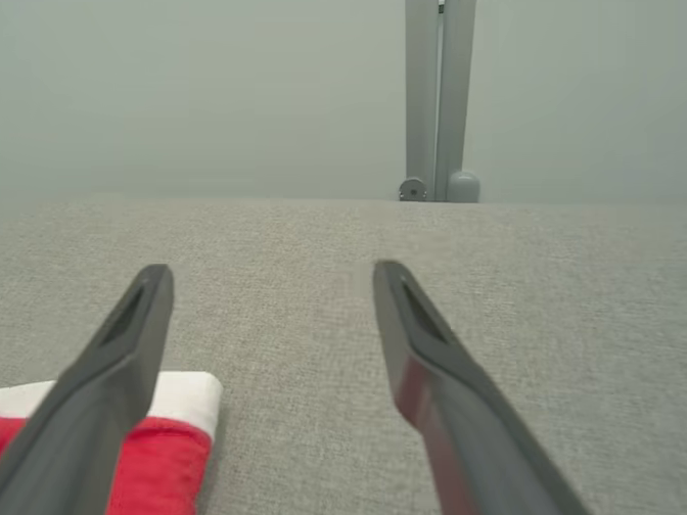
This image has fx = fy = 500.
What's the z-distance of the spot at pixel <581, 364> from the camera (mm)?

253 mm.

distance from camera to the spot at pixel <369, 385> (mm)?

247 mm.

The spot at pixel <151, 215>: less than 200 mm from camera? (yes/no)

No.

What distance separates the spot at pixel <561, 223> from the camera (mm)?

351 mm.

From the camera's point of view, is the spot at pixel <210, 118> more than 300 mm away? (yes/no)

Yes.

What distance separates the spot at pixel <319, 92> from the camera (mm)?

570 mm.

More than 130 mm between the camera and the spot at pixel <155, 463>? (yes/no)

Yes.

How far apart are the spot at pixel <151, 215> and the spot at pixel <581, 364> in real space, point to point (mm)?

308 mm.

